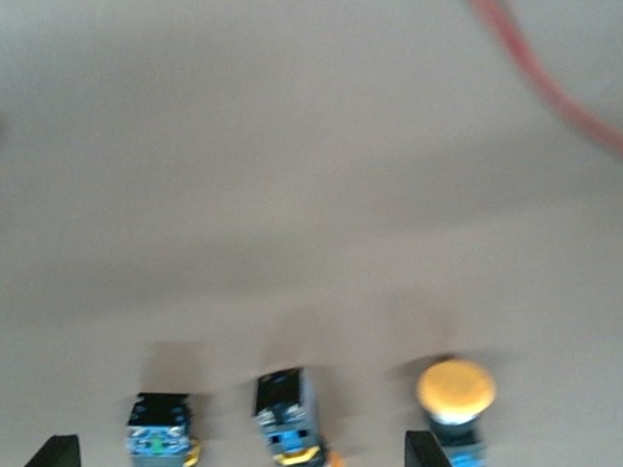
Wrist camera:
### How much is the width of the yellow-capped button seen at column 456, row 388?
Approx. 4.0 cm.

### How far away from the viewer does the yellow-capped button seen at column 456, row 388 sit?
Approx. 30.8 cm.

